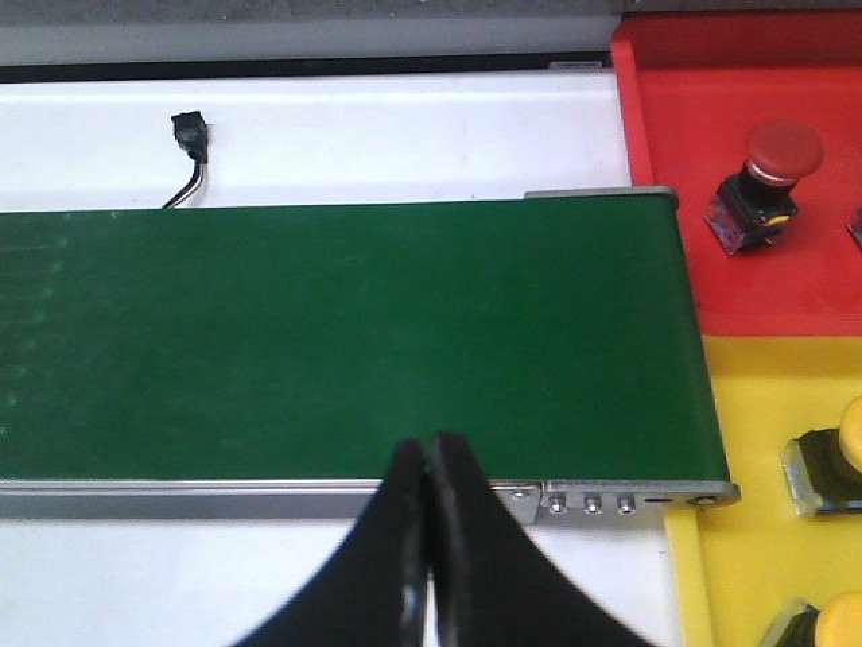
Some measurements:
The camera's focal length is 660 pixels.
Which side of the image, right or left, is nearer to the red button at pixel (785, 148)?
right
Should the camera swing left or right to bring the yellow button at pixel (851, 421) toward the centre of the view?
right
